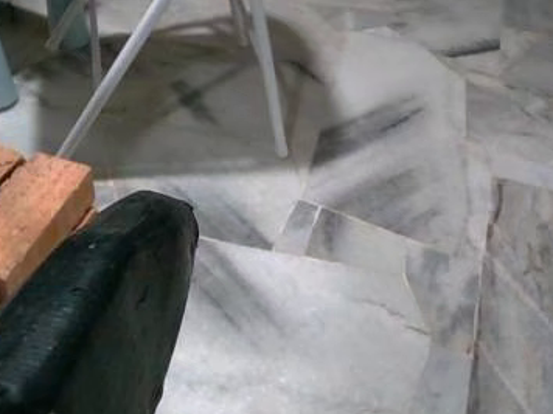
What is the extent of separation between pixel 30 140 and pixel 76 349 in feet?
3.906

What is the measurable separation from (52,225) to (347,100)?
0.737 metres

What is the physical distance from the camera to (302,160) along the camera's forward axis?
3.993 ft

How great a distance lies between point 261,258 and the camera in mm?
1046

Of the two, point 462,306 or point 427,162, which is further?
point 427,162

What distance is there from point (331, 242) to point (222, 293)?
21.1 centimetres

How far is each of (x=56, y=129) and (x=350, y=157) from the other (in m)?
0.548

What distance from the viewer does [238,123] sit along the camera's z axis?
1269 mm

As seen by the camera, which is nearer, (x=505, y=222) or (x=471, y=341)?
(x=471, y=341)

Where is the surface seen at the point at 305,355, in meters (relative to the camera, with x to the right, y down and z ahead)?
(0.044, 0.217, 0.935)

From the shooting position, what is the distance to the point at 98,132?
120.7 centimetres

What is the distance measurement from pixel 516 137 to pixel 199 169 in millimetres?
696

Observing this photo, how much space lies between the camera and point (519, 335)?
3.244ft

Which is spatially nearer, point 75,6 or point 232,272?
point 232,272

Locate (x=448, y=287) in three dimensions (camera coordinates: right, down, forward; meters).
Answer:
(0.289, 0.135, 1.041)

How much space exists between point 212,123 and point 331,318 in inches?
19.16

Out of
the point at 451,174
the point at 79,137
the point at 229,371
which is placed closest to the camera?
the point at 229,371

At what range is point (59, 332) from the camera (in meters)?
0.066

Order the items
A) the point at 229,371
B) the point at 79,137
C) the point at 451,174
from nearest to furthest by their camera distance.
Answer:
the point at 229,371, the point at 79,137, the point at 451,174

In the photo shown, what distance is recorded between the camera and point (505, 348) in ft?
3.187

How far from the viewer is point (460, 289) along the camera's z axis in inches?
40.98

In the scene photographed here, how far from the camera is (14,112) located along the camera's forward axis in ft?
4.005

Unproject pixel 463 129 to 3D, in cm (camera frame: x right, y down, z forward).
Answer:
(41.0, -17.0, 133.9)
